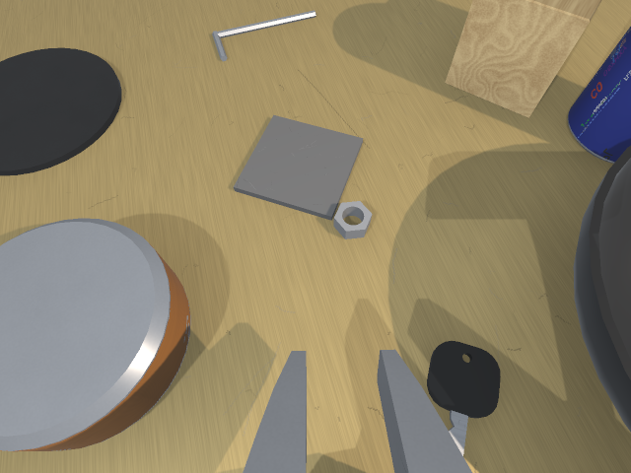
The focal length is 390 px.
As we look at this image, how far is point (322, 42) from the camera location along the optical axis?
26.2 cm

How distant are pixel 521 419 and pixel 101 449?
16.3 centimetres

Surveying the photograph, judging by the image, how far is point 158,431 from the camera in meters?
0.153

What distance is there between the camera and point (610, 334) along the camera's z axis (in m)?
0.114

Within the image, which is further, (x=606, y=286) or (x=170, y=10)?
(x=170, y=10)

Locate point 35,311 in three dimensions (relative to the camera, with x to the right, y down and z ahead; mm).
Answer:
(-100, 27, 140)

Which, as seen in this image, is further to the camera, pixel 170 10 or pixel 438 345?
pixel 170 10

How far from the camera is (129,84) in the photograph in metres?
0.246

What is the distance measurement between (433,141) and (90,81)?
0.210m

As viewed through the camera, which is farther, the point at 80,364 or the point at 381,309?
the point at 381,309

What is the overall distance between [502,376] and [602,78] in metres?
0.153

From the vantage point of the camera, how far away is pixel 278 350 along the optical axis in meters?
0.167

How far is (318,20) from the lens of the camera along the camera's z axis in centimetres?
27.4

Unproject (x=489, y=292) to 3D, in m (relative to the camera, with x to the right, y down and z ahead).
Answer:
(0.079, 0.025, 0.178)

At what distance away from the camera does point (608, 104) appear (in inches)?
7.51

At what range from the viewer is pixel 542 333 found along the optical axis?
16.9 centimetres

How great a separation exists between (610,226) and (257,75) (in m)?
0.206
